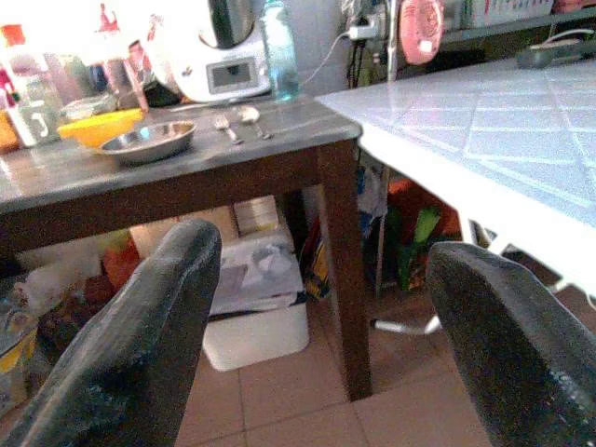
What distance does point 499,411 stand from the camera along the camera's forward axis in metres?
0.07

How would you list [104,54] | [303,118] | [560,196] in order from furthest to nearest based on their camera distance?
[104,54], [303,118], [560,196]

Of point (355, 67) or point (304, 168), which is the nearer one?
point (304, 168)

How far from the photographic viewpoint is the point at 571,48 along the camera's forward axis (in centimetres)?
78.2

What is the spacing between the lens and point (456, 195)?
407 millimetres

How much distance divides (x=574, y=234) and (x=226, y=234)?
1.00 metres

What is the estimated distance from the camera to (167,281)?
7.1 centimetres

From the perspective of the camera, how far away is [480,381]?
0.252 ft

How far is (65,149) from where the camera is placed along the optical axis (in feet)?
2.59

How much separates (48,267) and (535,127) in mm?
1313

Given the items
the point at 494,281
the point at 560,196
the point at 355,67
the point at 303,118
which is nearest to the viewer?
the point at 494,281

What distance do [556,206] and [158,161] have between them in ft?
1.72

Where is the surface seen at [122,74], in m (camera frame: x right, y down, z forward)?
(-0.459, -0.381, 0.973)

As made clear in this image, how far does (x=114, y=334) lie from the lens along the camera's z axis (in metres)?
0.06

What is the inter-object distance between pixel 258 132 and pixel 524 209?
456mm

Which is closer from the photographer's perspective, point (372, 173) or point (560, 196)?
point (560, 196)

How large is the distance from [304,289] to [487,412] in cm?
95.1

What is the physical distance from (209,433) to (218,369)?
19.5cm

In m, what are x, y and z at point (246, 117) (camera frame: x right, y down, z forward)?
(-0.104, -0.201, 0.730)

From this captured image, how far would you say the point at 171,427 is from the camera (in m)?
0.07

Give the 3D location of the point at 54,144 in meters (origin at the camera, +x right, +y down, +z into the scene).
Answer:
(-0.551, -0.172, 0.843)

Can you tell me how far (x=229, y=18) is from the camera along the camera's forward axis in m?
0.90
